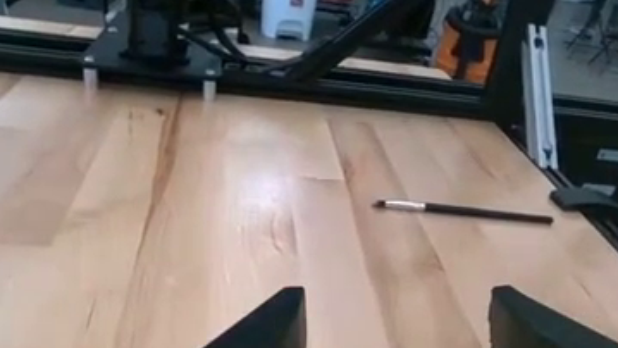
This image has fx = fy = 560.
### What's the camera's distance to the spot at pixel x=247, y=347 (m)? Just the number.
0.078

### What's the camera's distance to the spot at pixel x=11, y=138 (m)? Just the number.
0.425

### What's the camera's distance to the spot at pixel x=197, y=319 (m)? Just the number.
0.281

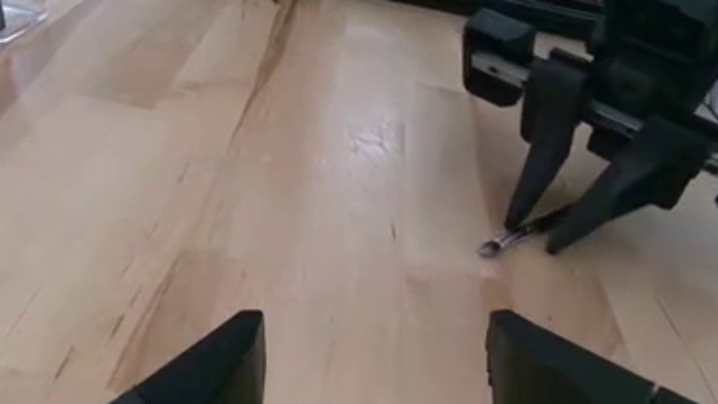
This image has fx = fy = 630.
### What's the camera's distance to the spot at pixel x=533, y=202 (m)? Just the number.
0.314

### What's the camera's distance to the spot at pixel x=699, y=370 (m)? Just the number.
0.259

### What's the camera's distance to the spot at pixel x=612, y=124 (m)? Just the number.
0.315

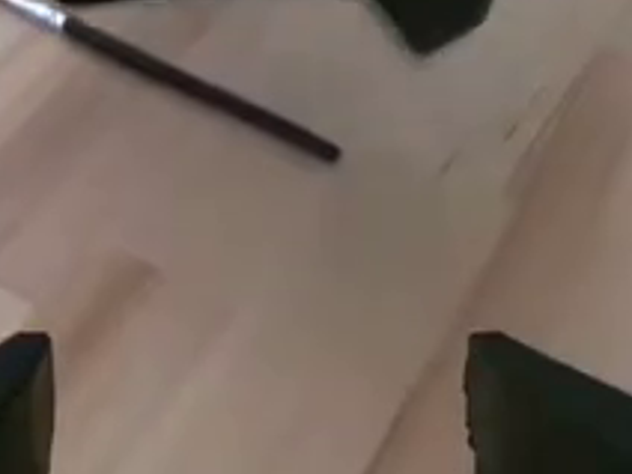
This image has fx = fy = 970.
### What's the camera's distance to the spot at pixel x=463, y=469 (m)? Just the number.
0.223

### What's the camera's distance to the spot at pixel x=618, y=19 (m)? Just the number.
0.321

### What's the camera's distance to the spot at pixel x=630, y=120 (m)? Just the number.
0.293

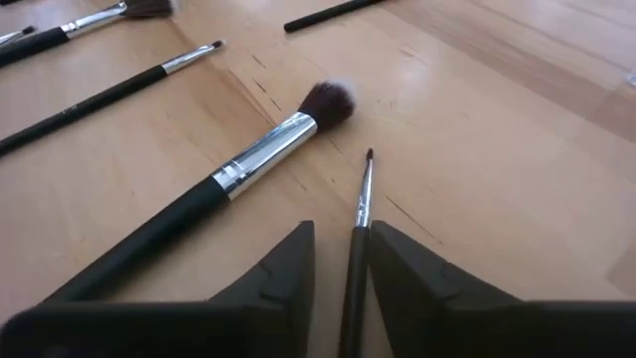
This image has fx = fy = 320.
### What's the camera's distance to the spot at pixel x=33, y=150 (m)? Just the number.
0.107

### What's the camera's distance to the spot at pixel x=599, y=99 (m)? Just the number.
0.117

### What's the camera's distance to the spot at pixel x=548, y=242 (m)? Just the number.
0.086

